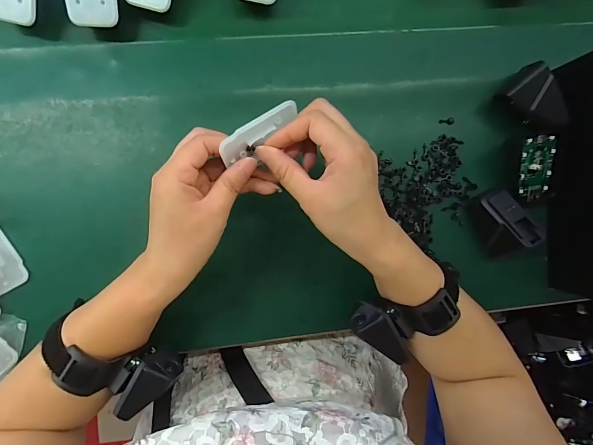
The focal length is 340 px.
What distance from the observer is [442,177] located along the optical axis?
35.2cm

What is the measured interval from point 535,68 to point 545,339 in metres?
0.473

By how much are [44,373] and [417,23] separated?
0.460m

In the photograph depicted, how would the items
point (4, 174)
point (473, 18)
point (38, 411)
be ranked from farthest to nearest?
point (473, 18) > point (4, 174) > point (38, 411)

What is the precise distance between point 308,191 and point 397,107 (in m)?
0.161

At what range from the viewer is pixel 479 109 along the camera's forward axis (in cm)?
35.4

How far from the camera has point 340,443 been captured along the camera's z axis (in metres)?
0.241

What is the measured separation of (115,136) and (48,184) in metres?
0.075

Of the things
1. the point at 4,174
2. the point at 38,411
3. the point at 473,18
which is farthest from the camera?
the point at 473,18

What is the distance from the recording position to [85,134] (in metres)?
0.313

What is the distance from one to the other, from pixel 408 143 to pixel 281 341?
10.28 inches

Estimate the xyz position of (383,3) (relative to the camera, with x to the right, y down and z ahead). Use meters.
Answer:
(0.089, -0.223, 0.346)

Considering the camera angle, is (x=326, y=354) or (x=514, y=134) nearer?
(x=514, y=134)

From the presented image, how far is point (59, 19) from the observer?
0.316 meters

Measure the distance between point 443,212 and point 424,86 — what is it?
0.131m

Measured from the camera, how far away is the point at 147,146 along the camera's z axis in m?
0.322

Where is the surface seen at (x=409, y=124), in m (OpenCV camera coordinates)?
(0.116, -0.100, 0.346)

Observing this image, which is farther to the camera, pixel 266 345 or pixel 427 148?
pixel 266 345

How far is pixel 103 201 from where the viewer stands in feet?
1.048

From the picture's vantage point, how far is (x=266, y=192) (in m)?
0.280

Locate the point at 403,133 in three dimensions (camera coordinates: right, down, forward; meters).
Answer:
(0.110, -0.091, 0.346)

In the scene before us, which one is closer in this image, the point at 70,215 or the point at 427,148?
the point at 70,215

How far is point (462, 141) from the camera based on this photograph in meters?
0.348
